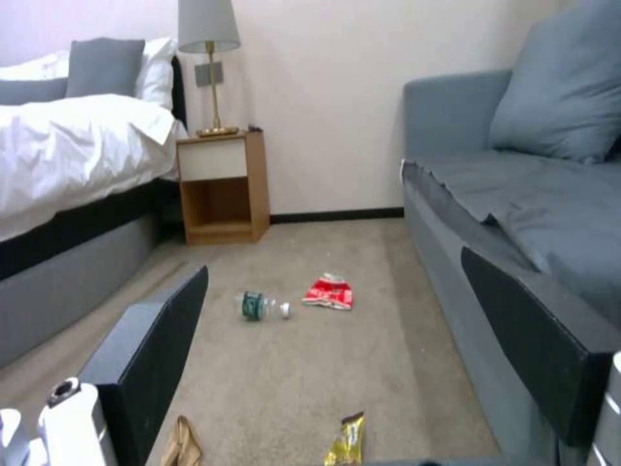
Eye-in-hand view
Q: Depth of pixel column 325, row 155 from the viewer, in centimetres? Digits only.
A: 189
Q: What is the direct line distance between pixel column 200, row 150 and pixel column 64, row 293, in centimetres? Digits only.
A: 78
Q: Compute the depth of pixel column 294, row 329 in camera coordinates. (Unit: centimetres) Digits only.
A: 94
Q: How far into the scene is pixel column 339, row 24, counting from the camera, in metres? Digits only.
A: 1.74
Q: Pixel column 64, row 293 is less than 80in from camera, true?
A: yes
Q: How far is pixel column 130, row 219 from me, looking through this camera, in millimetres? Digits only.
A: 1424
